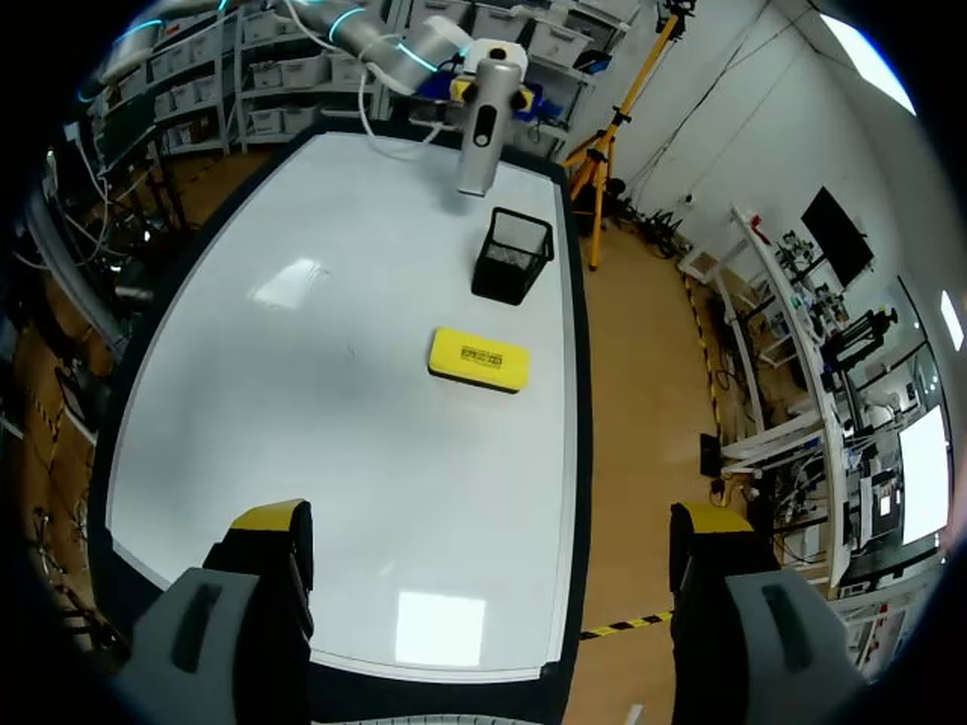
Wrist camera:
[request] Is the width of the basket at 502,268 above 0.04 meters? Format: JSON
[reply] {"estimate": true}
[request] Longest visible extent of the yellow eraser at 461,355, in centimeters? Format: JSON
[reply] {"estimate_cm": 10.9}
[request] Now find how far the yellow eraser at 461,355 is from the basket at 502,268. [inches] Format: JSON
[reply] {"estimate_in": 5.0}
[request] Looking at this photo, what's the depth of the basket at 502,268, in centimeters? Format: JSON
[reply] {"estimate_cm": 38.1}
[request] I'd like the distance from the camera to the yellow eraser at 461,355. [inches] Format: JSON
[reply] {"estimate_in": 13.5}
